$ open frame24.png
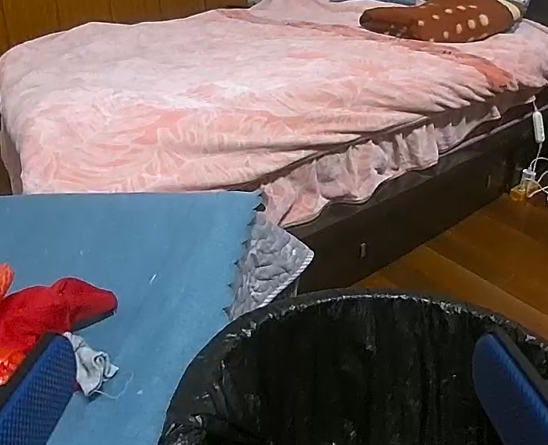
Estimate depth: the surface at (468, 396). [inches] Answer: It's 16.6 inches away.
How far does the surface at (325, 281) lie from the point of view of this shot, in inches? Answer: Approximately 45.9 inches.
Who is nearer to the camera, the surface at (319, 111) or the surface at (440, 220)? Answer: The nearer one is the surface at (319, 111).
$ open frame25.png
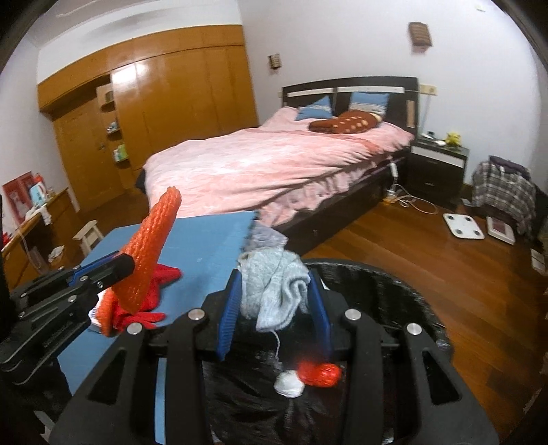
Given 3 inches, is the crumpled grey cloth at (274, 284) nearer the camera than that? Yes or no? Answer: no
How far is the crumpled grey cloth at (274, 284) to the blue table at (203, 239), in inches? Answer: About 16.6 inches.
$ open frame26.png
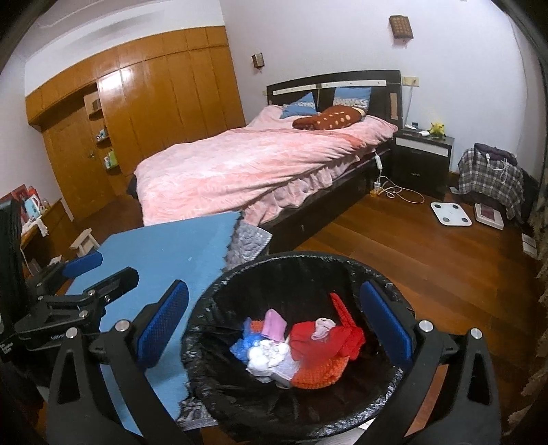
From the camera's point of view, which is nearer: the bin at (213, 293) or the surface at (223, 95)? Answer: The bin at (213, 293) sits closer.
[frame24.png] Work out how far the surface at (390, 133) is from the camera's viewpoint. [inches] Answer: About 45.1 inches.
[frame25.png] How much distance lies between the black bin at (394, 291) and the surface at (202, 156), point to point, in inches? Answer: That's roughly 50.8 inches.
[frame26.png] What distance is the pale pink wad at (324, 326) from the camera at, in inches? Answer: Approximately 14.1 inches.
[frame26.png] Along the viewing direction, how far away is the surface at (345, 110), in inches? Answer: Roughly 59.7 inches.
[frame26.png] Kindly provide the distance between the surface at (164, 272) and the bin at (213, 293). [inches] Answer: They're about 7.6 inches apart.
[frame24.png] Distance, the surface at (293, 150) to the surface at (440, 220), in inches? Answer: Roughly 24.7 inches in a straight line.
